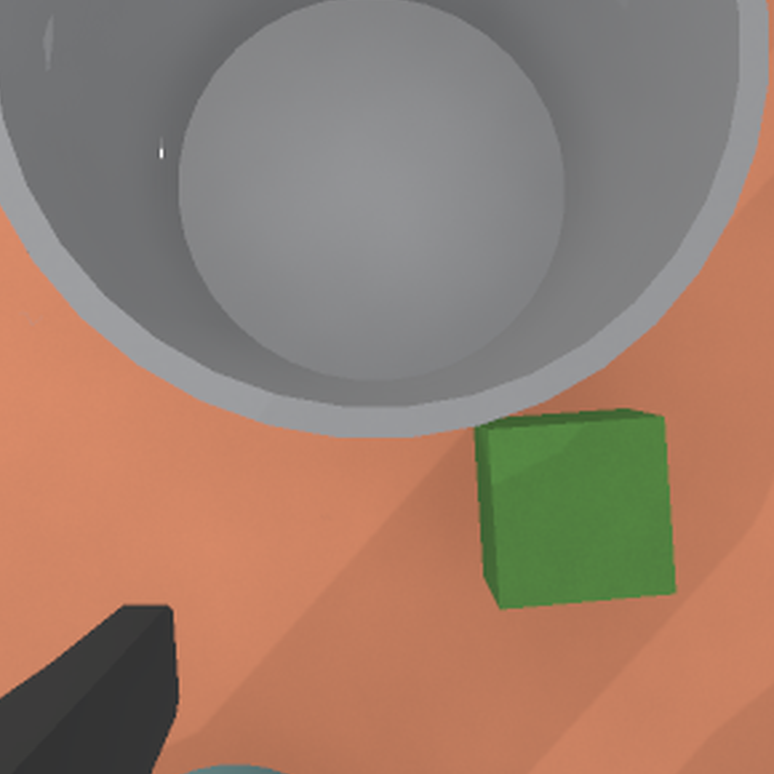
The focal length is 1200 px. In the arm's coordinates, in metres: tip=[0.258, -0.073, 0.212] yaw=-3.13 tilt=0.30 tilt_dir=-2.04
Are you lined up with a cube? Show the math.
Cube: at (575, 508)
Where the gripper would land: (458, 510)
Offset right in the image ~ 0.018 m
Offset up in the image ~ 0.004 m
Image right, in the arm's axes = (cos(yaw), sin(yaw)) = (cos(-3.13), sin(-3.13)) = (-1.000, -0.012)
Image up, in the arm's axes = (-sin(yaw), cos(yaw)) = (0.012, -1.000)
Move = offset right * image right + offset up * image up = 0.018 * (-1.000, -0.012) + 0.004 * (0.012, -1.000) = (-0.018, -0.004) m
Target = tip + move = (0.258, -0.073) + (-0.018, -0.004) = (0.240, -0.077) m
Length of the move = sqrt((-0.018)**2 + (-0.004)**2) = 0.018 m
Lined up (within 0.02 m)? 0.018 < 0.02, so yes
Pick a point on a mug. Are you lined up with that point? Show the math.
Mug: at (340, 36)
Where the gripper would land: (458, 510)
Offset right in the image ~ -0.023 m
Offset up in the image ~ 0.088 m
Image right, in the arm's axes = (cos(yaw), sin(yaw)) = (cos(-3.13), sin(-3.13)) = (-1.000, -0.012)
Image up, in the arm's axes = (-sin(yaw), cos(yaw)) = (0.012, -1.000)
Move = offset right * image right + offset up * image up = -0.023 * (-1.000, -0.012) + 0.088 * (0.012, -1.000) = (0.024, -0.088) m
Target = tip + move = (0.258, -0.073) + (0.024, -0.088) = (0.282, -0.161) m
Length of the move = sqrt(0.024**2 + (-0.088)**2) = 0.091 m
Lined up (within 0.02 m)? 0.091 >= 0.02, so no
